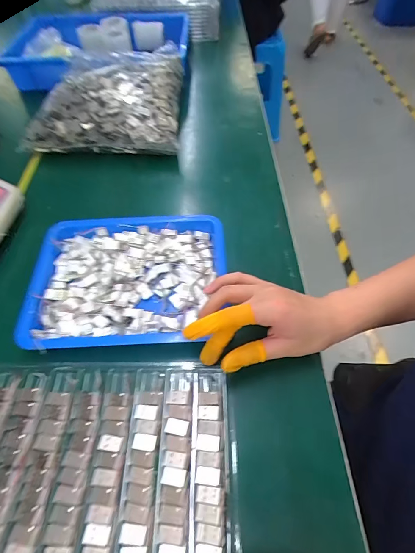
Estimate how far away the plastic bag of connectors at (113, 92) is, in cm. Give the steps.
Opposite edges: (26, 131), (178, 130)
Physical size ≈ 25.6 cm
Apparent size = √((178 − 26)² + (131 − 130)²) = 152 px
Focal length ≈ 320 px
Depth = focal length × physical size ÷ apparent size = 320 × 25.6 ÷ 152 = 53.9 cm
